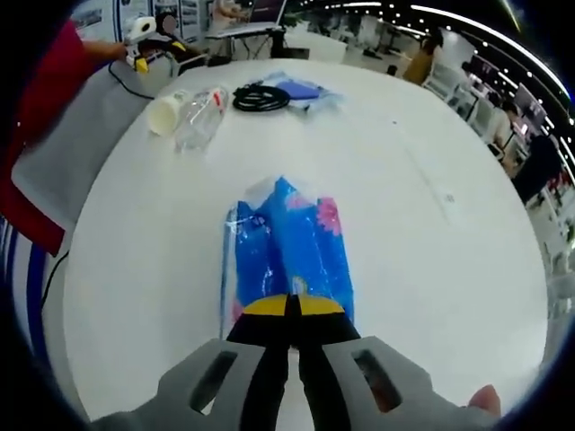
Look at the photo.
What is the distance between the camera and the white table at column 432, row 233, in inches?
About 7in.
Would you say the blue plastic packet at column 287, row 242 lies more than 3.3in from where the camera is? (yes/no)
Yes.
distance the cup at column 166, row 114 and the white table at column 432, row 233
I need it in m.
About 0.43m.
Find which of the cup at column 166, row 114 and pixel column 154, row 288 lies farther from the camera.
The cup at column 166, row 114.
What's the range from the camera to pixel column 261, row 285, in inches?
About 6in.
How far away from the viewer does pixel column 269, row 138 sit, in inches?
About 10in.
